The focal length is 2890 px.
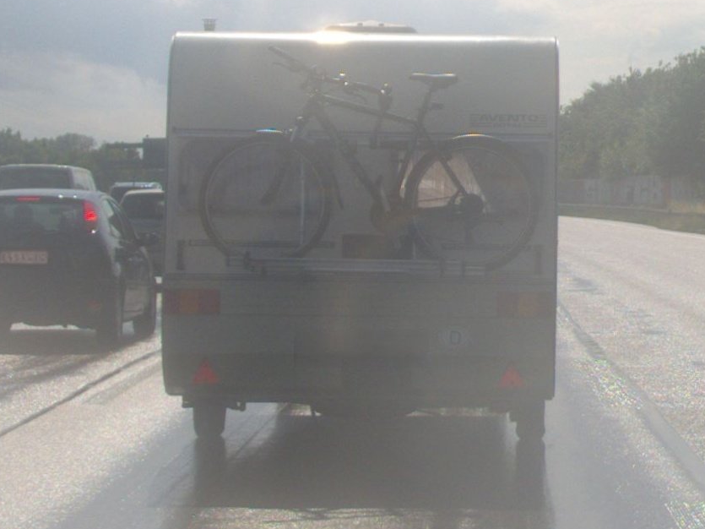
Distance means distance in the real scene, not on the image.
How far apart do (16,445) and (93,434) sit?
853mm

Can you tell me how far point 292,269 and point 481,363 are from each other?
3.87 ft

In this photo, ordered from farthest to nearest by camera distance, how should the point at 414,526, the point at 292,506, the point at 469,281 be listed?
the point at 469,281, the point at 292,506, the point at 414,526

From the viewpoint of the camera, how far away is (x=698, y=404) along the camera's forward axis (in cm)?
2026

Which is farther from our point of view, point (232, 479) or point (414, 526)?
point (232, 479)

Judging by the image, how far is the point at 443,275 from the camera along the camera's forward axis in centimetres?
1511

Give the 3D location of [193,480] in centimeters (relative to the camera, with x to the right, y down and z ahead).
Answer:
(-85, 115, 1560)

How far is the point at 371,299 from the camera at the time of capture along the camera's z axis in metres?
15.4

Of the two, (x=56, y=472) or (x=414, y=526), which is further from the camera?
(x=56, y=472)

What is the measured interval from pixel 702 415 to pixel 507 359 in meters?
4.19

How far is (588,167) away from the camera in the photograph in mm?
15646

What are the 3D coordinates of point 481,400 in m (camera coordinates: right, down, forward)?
(0.70, 0.73, 15.66)

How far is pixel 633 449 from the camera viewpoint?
16482mm

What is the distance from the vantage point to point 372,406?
15879 mm

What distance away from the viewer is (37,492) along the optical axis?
14500mm

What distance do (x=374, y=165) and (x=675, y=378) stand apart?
8.16m

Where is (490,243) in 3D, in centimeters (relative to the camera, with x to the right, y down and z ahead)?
(73, -11, 1539)

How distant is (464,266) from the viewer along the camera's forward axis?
14993 millimetres

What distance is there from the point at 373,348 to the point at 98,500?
208 centimetres

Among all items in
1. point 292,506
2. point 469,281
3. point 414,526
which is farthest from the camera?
point 469,281

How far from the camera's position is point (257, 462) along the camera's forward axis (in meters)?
15.5

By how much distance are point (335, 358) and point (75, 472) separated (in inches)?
59.3

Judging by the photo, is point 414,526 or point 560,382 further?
point 560,382
